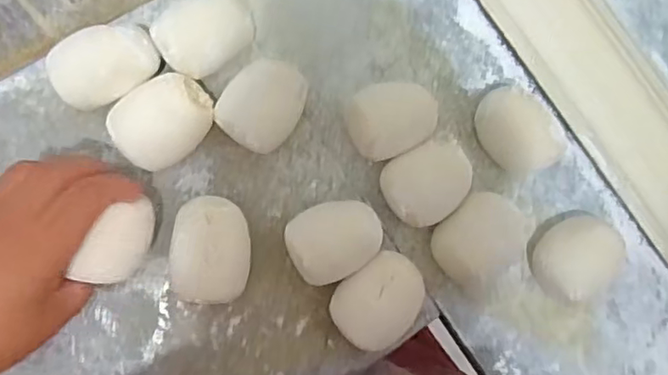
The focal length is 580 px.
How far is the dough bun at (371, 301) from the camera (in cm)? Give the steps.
Edges: (343, 336), (419, 270)
Actual span ≈ 6.7 cm
Apparent span = √((419 - 343)² + (336 - 270)²) = 101 px
Distance from the camera = focal length × actual span / apparent span = 580 × 6.7 / 101 = 38.5 cm
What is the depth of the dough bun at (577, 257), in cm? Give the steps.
Edges: (528, 257), (625, 257)
Actual span ≈ 6.8 cm
Apparent span = 625 - 528 = 97 px
Distance from the camera = focal length × actual span / apparent span = 580 × 6.8 / 97 = 40.7 cm
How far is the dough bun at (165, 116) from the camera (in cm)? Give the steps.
Edges: (119, 151), (203, 88)
Actual span ≈ 6.9 cm
Apparent span = √((203 - 119)² + (151 - 88)²) = 105 px
Distance from the camera = focal length × actual span / apparent span = 580 × 6.9 / 105 = 38.1 cm
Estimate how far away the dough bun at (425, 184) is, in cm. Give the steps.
Edges: (388, 205), (470, 162)
Actual span ≈ 6.5 cm
Apparent span = √((470 - 388)² + (205 - 162)²) = 93 px
Distance from the camera = focal length × actual span / apparent span = 580 × 6.5 / 93 = 40.5 cm
